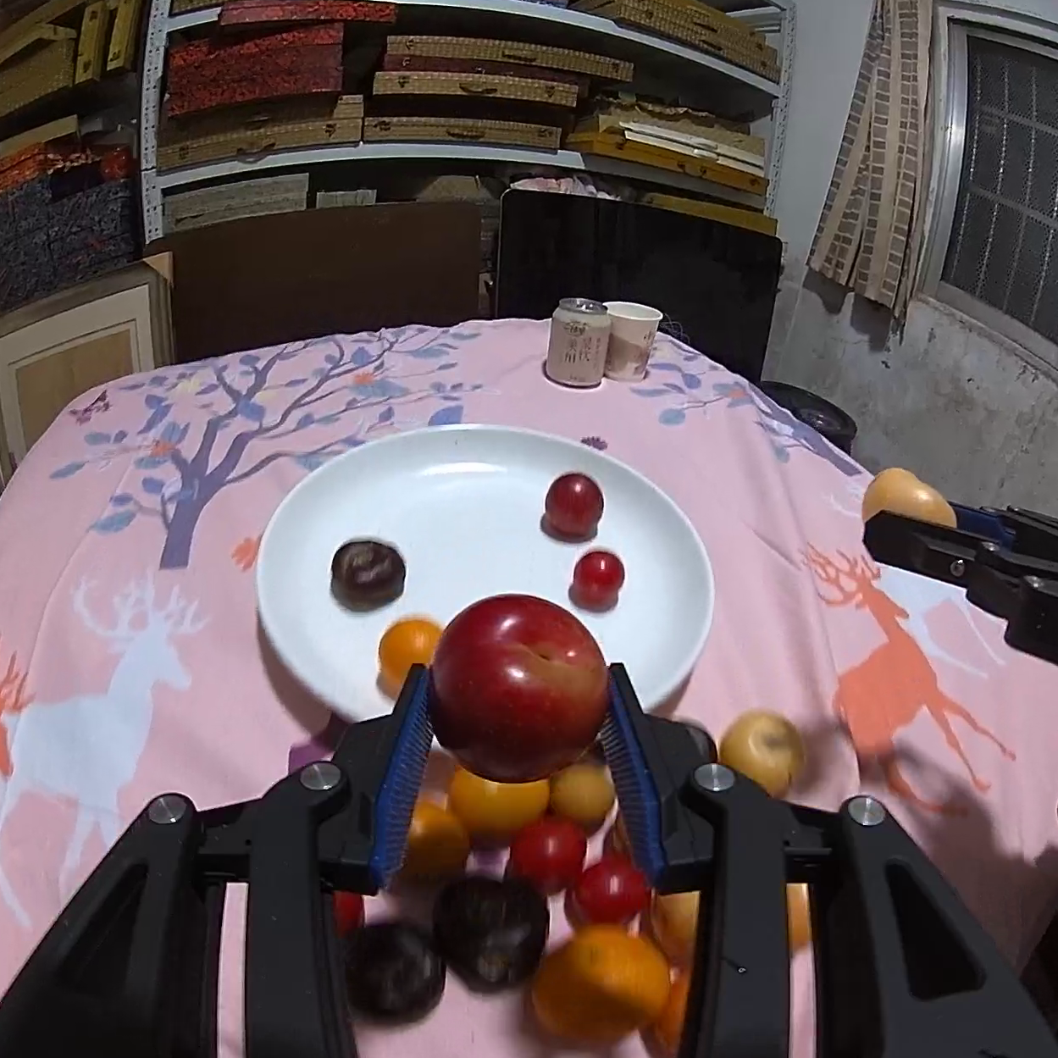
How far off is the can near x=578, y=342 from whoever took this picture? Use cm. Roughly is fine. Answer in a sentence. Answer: The can near x=578, y=342 appears at a camera distance of 52cm.
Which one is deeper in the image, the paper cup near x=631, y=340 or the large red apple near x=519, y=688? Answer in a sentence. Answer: Given the large red apple near x=519, y=688 and the paper cup near x=631, y=340, the farther one from the lens is the paper cup.
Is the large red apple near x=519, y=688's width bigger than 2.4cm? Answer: yes
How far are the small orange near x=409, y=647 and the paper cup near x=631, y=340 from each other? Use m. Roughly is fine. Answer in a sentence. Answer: The actual distance between the small orange near x=409, y=647 and the paper cup near x=631, y=340 is close to 0.46m.
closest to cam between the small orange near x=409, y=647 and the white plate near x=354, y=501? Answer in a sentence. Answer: Comparing the small orange near x=409, y=647 and the white plate near x=354, y=501, the smaller distance from the camera belongs to the small orange.
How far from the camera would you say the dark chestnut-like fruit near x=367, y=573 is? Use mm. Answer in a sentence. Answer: From where the picture was taken, the dark chestnut-like fruit near x=367, y=573 is about 270mm away.
